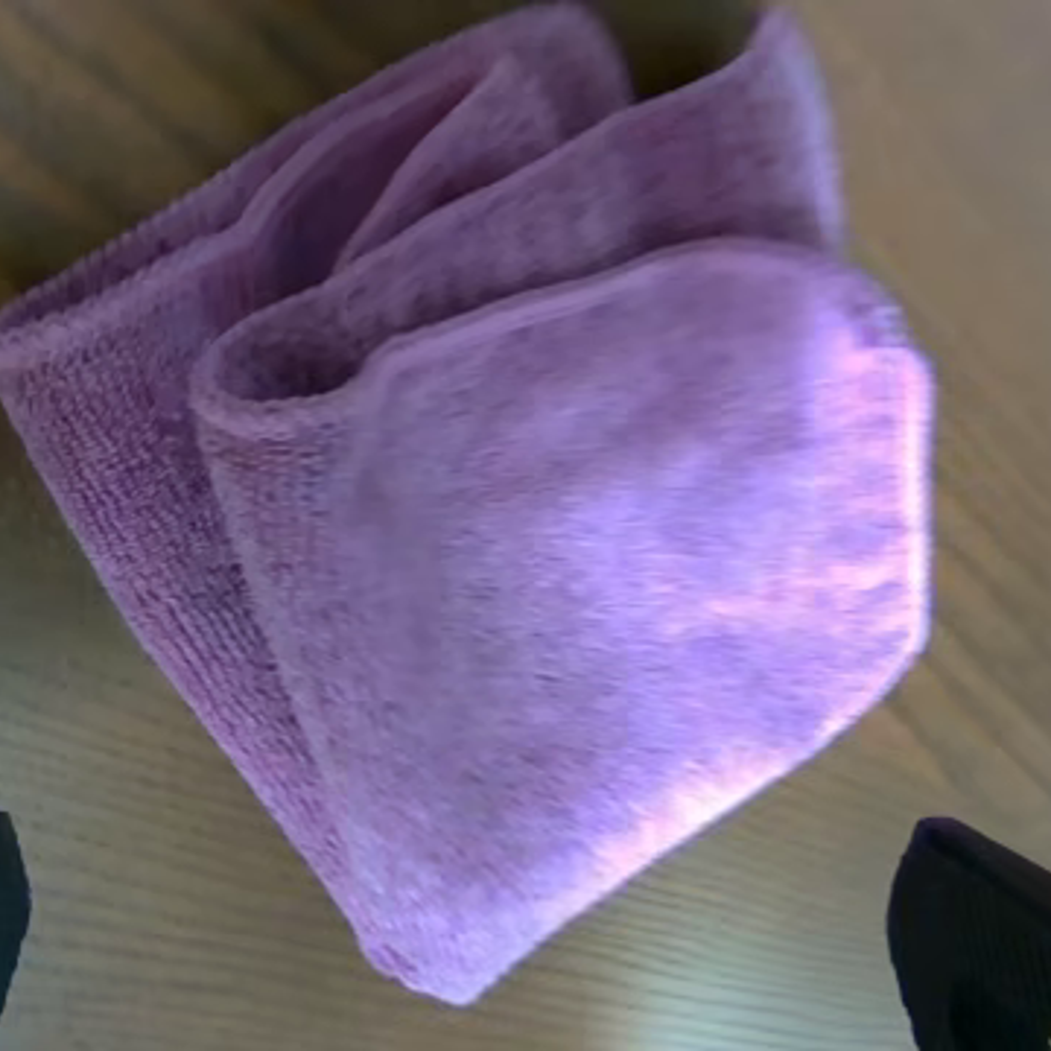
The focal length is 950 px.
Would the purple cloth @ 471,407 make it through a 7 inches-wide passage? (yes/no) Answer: Yes.
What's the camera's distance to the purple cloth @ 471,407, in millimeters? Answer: I'd estimate 145 millimeters.
